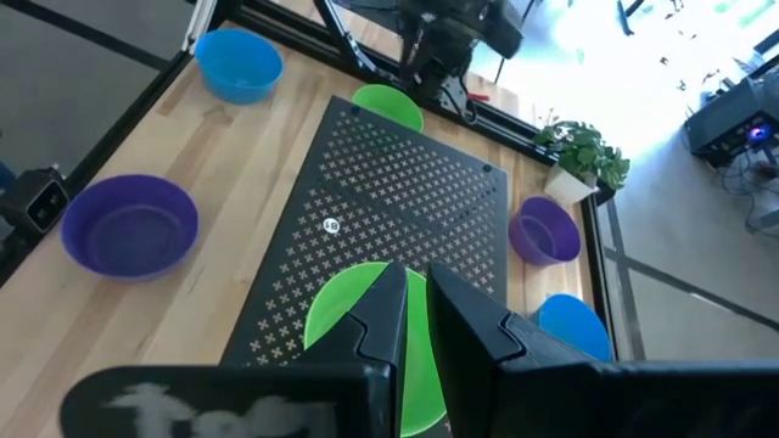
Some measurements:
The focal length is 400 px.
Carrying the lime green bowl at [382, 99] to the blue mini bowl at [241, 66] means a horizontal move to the left in the frame.
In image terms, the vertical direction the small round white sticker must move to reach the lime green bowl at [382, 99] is up.
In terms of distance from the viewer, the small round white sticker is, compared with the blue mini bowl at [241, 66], closer.
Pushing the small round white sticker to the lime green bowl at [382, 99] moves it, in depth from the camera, farther
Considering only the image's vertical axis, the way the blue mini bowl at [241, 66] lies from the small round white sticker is up.
